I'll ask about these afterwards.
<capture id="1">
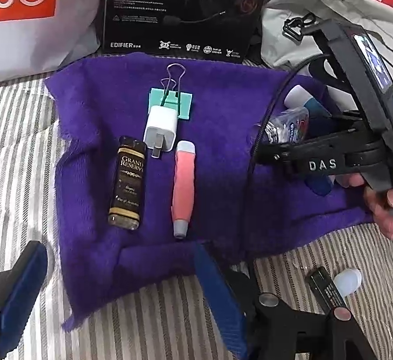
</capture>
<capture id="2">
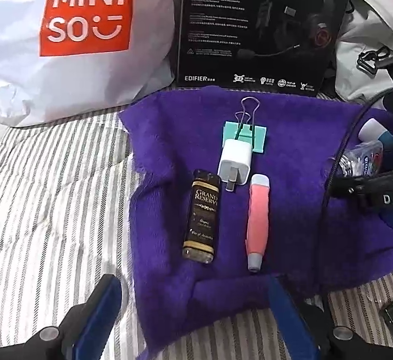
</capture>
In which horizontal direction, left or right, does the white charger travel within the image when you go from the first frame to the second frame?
Right.
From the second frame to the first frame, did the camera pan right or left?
Right.
